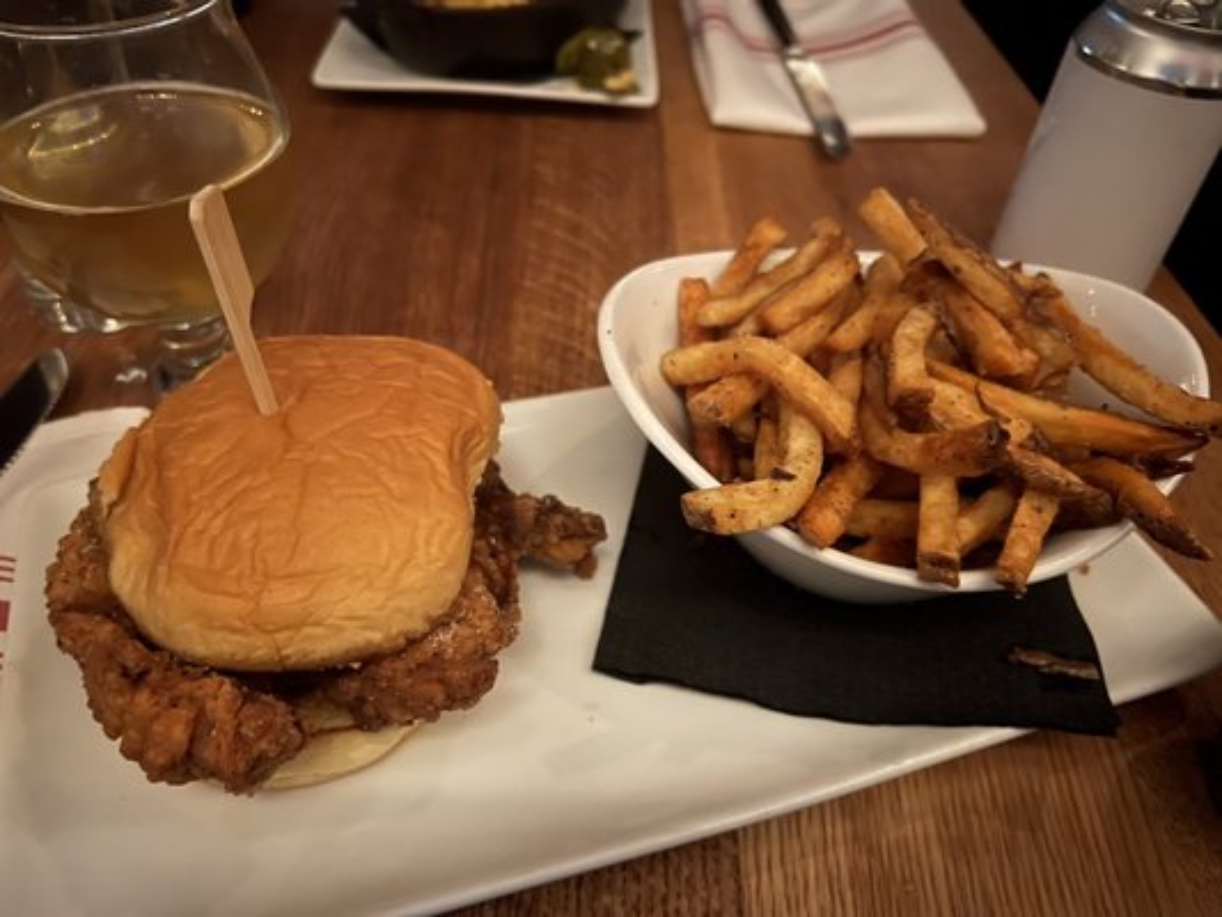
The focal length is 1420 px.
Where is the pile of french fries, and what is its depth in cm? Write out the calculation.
Position in the image: (918, 404)
Edge pixels: (679, 345), (1188, 468)
Size in pixels = √((1188 - 679)² + (468 - 345)²) = 524 px
Physical size ≈ 13.7 cm
Distance from the camera = focal length × physical size / size in pixels = 1420 × 13.7 / 524 = 37.1 cm
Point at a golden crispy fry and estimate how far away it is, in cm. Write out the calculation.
Position in the image: (1074, 420)
Edge pixels: (929, 372), (1197, 448)
Size in pixels = √((1197 - 929)² + (448 - 372)²) = 279 px
Physical size ≈ 7.1 cm
Distance from the camera = focal length × physical size / size in pixels = 1420 × 7.1 / 279 = 36.1 cm
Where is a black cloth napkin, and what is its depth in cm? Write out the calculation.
Position in the image: (837, 643)
Edge pixels: (613, 588), (1108, 698)
Size in pixels = √((1108 - 613)² + (698 - 588)²) = 507 px
Physical size ≈ 13.8 cm
Distance from the camera = focal length × physical size / size in pixels = 1420 × 13.8 / 507 = 38.7 cm
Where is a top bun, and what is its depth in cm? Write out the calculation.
Position in the image: (301, 503)
Edge pixels: (118, 594), (498, 406)
Size in pixels = √((498 - 118)² + (594 - 406)²) = 424 px
Physical size ≈ 10.3 cm
Distance from the camera = focal length × physical size / size in pixels = 1420 × 10.3 / 424 = 34.5 cm
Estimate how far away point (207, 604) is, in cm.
33.1
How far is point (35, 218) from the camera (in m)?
0.399
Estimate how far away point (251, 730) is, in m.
0.328
